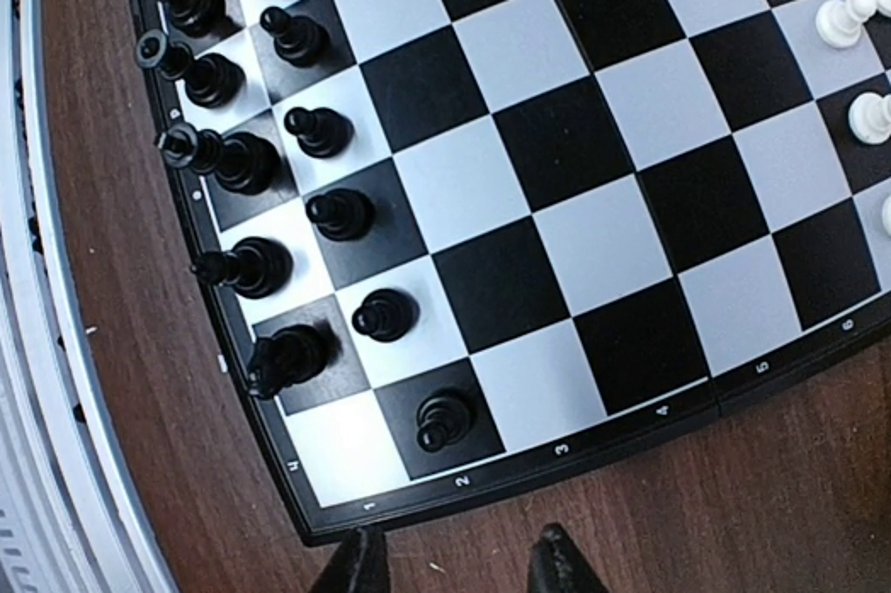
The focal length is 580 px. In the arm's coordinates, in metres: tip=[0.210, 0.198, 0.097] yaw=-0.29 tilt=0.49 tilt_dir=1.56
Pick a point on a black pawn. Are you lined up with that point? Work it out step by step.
Black pawn: pixel (323, 133)
Where the gripper would land: (492, 439)
Offset right in the image ~ -0.047 m
Offset up in the image ~ 0.090 m
Image right, in the arm's axes = (cos(yaw), sin(yaw)) = (cos(-0.29), sin(-0.29)) = (0.958, -0.286)
Image up, in the arm's axes = (-sin(yaw), cos(yaw)) = (0.286, 0.958)
Move = offset right * image right + offset up * image up = -0.047 * (0.958, -0.286) + 0.090 * (0.286, 0.958) = (-0.019, 0.100) m
Target = tip + move = (0.210, 0.198) + (-0.019, 0.100) = (0.191, 0.298) m
Distance to move = sqrt((-0.019)**2 + 0.100**2) = 0.102 m
Lined up (within 0.02 m)? 0.102 >= 0.02, so no
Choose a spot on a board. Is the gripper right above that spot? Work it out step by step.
Board: pixel (606, 158)
Where the gripper would land: (492, 439)
Offset right in the image ~ 0.034 m
Offset up in the image ~ 0.081 m
Image right, in the arm's axes = (cos(yaw), sin(yaw)) = (cos(-0.29), sin(-0.29)) = (0.958, -0.286)
Image up, in the arm's axes = (-sin(yaw), cos(yaw)) = (0.286, 0.958)
Move = offset right * image right + offset up * image up = 0.034 * (0.958, -0.286) + 0.081 * (0.286, 0.958) = (0.056, 0.068) m
Target = tip + move = (0.210, 0.198) + (0.056, 0.068) = (0.266, 0.266) m
Distance to move = sqrt(0.056**2 + 0.068**2) = 0.088 m
Lined up (within 0.02 m)? 0.088 >= 0.02, so no
